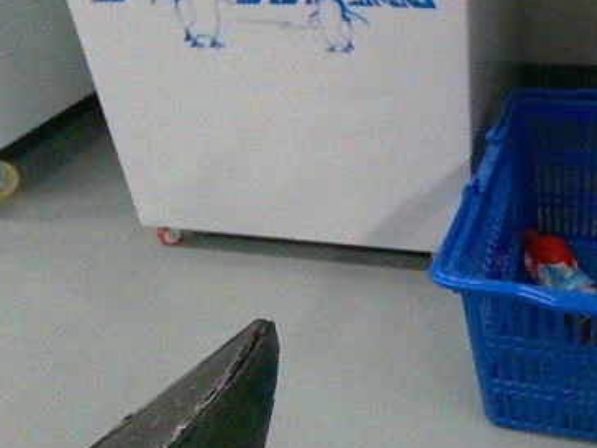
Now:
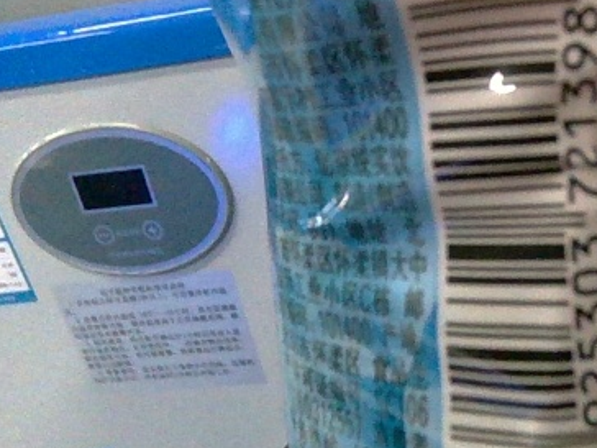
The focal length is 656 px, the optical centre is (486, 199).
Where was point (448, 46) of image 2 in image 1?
out of view
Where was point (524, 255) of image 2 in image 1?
out of view
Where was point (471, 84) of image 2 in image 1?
out of view
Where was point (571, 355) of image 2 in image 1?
out of view
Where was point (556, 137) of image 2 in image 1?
out of view
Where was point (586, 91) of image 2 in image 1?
out of view
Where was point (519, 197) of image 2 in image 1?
out of view
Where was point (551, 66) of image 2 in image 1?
out of view
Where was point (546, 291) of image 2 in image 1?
out of view
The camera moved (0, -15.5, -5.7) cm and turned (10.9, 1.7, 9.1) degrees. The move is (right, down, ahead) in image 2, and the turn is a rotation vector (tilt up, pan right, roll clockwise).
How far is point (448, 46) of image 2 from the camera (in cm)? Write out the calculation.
Same point in image 1: out of view, so can't triangulate
Estimated depth ~ 5.5 cm
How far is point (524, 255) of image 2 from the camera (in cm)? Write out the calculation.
Same point in image 1: out of view, so can't triangulate
Estimated depth ~ 5.6 cm
